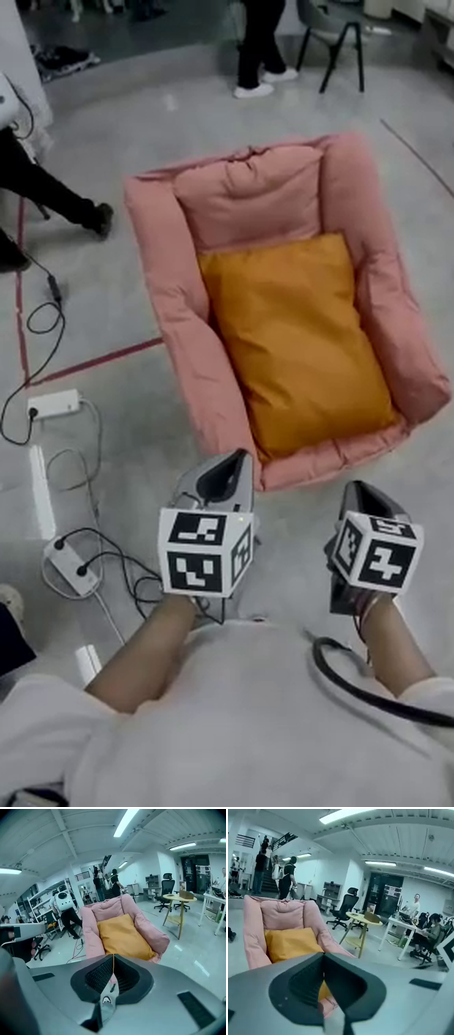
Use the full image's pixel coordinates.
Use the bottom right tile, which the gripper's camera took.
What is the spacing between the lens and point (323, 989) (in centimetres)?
44.0

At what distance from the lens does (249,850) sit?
2.705 meters

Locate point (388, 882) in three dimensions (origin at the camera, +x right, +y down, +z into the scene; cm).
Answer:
(243.7, -186.5, 444.3)

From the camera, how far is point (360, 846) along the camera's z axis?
277.7 centimetres

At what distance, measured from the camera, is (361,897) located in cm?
475.1

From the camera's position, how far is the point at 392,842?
213.1 cm

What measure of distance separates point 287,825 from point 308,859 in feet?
7.747

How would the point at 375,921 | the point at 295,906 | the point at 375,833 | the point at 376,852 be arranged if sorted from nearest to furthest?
the point at 295,906 < the point at 375,921 < the point at 375,833 < the point at 376,852

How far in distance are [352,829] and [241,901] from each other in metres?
3.550

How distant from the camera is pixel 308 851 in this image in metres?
3.681

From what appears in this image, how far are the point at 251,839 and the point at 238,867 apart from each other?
201.1 centimetres

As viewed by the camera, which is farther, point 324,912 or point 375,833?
point 324,912

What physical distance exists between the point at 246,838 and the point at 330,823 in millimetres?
4967

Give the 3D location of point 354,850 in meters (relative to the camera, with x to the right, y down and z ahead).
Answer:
(0.602, -2.642, 3.067)

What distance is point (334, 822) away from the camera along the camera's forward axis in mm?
1684

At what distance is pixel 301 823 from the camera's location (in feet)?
5.647

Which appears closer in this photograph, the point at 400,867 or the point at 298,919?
the point at 298,919
